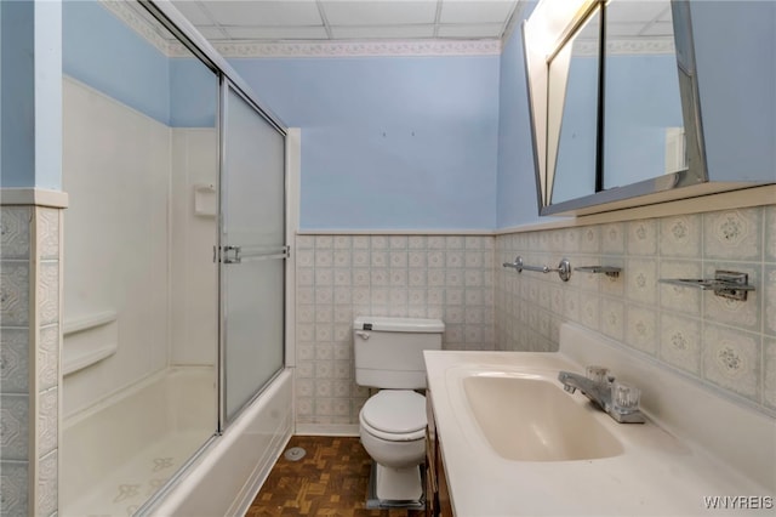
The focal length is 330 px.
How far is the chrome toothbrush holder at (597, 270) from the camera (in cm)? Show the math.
Edges: (574, 267), (620, 273)
Real size ≈ 11.9 cm
Apparent size = √((620 - 574)² + (273 - 267)²) = 46 px
Depth = focal length · real size / apparent size = 330 · 11.9 / 46 = 85.4 cm
